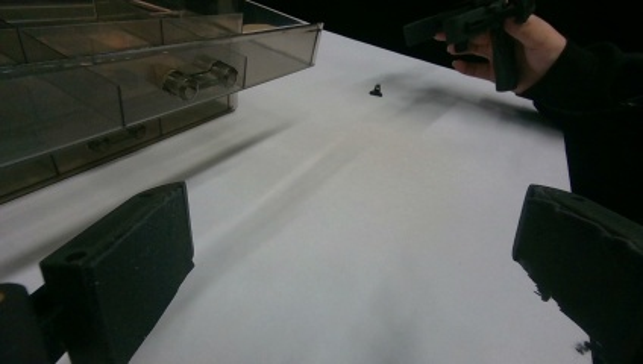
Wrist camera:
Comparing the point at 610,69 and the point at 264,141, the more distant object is the point at 610,69.
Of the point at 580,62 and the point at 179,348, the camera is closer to the point at 179,348.
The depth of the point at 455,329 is 16 cm.
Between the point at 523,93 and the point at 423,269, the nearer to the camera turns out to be the point at 423,269.
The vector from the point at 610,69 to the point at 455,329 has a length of 38 cm.
